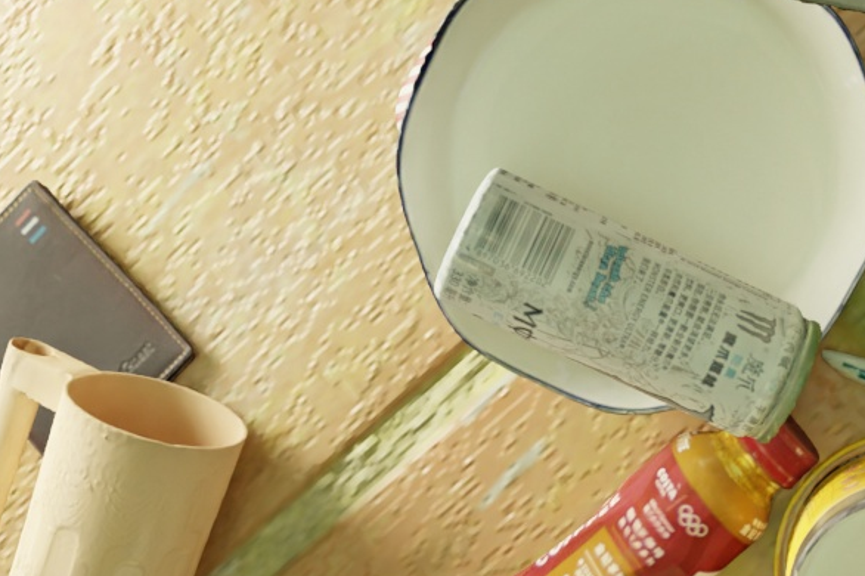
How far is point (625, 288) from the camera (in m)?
0.51
